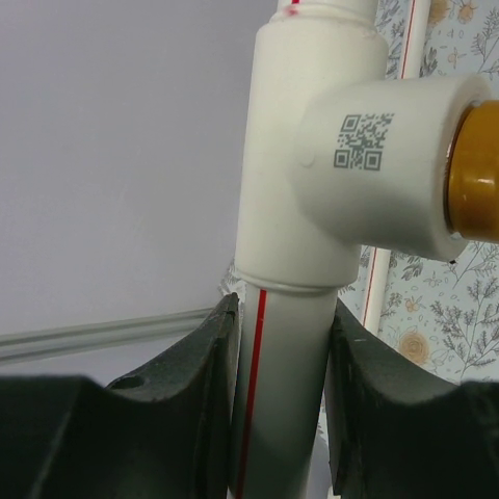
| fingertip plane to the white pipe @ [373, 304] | 200 mm |
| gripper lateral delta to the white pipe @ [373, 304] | right by 109 mm |
